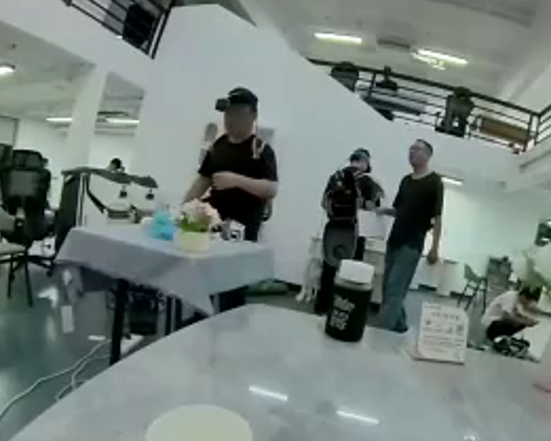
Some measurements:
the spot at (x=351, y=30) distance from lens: 6.6 metres.
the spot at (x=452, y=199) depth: 5.2 metres.
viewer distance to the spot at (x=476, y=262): 4.9 metres.
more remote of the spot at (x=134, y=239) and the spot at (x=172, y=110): The spot at (x=172, y=110).
